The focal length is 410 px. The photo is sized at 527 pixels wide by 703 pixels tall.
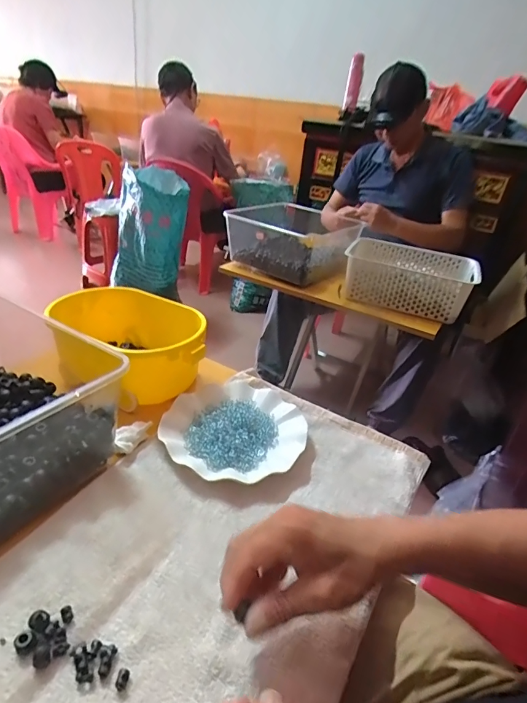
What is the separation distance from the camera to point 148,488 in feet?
1.52

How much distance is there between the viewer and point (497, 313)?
1.60 metres

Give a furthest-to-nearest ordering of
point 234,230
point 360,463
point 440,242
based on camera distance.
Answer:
point 440,242 > point 234,230 > point 360,463

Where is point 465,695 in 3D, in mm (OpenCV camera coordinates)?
(177, 301, 360)

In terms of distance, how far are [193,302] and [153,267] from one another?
531mm

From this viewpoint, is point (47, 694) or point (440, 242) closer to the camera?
point (47, 694)

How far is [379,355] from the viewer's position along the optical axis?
1517mm

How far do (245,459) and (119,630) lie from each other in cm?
20.8

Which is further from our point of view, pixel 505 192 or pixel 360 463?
pixel 505 192

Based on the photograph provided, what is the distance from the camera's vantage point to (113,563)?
38.6cm

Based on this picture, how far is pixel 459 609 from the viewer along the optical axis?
0.42 meters

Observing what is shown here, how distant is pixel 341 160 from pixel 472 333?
36.21 inches

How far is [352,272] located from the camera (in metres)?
1.00

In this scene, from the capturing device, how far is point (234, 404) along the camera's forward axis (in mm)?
570

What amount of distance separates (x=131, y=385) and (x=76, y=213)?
239.5cm

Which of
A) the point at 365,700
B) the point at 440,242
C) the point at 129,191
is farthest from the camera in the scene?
the point at 129,191

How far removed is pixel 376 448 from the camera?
56.4 cm

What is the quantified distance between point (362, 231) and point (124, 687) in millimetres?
1079

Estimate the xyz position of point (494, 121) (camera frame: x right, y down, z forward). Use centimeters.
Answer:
(85.4, -85.2, 152.1)

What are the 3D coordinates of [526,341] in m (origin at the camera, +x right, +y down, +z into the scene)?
(0.948, -0.037, 1.482)

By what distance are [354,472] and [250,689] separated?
27.2 centimetres

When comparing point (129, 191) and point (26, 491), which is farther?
point (129, 191)

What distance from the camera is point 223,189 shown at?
6.736 ft
